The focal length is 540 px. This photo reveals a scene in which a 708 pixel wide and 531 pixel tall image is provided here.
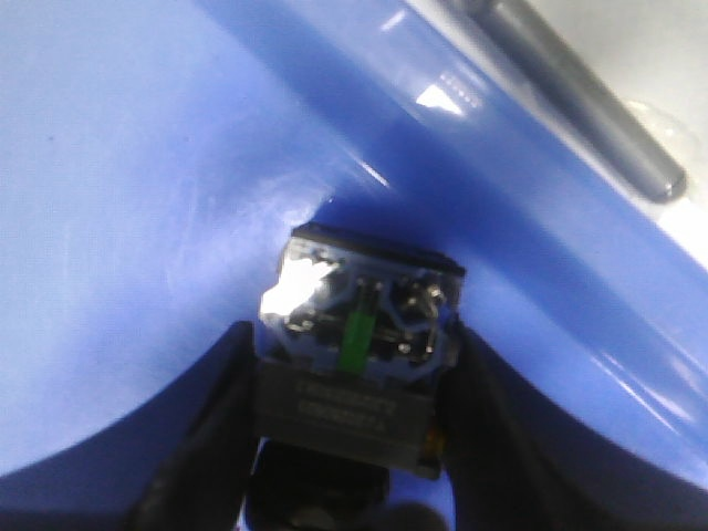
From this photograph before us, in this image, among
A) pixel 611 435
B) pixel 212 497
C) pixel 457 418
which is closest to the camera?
pixel 212 497

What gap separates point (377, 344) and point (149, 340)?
6.0 cm

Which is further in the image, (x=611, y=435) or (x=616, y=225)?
(x=611, y=435)

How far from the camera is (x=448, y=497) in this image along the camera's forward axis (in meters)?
0.13

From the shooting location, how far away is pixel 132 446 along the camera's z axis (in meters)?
0.07

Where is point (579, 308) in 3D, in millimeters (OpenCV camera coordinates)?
(44, 13, 108)

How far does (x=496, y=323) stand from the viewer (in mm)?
124

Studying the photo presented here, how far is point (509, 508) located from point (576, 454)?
12 millimetres

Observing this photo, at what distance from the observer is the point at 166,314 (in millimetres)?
130

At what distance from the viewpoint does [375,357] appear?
0.342 feet

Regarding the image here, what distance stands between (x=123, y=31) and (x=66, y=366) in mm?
80

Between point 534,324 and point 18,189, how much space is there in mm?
123

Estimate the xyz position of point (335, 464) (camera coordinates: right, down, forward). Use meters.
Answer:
(-0.004, 0.045, 0.111)

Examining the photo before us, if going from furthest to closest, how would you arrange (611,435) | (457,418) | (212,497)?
(611,435) → (457,418) → (212,497)

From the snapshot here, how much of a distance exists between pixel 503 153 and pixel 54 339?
0.11 m

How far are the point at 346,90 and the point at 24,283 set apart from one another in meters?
0.09

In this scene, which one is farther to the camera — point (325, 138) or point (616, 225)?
point (325, 138)

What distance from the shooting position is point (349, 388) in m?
0.10

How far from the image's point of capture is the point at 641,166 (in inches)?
4.55

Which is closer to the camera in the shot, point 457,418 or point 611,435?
point 457,418

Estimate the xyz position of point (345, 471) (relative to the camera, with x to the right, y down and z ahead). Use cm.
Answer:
(-0.2, 4.7, 11.0)

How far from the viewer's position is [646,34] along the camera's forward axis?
0.12 meters

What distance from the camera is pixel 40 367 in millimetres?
134
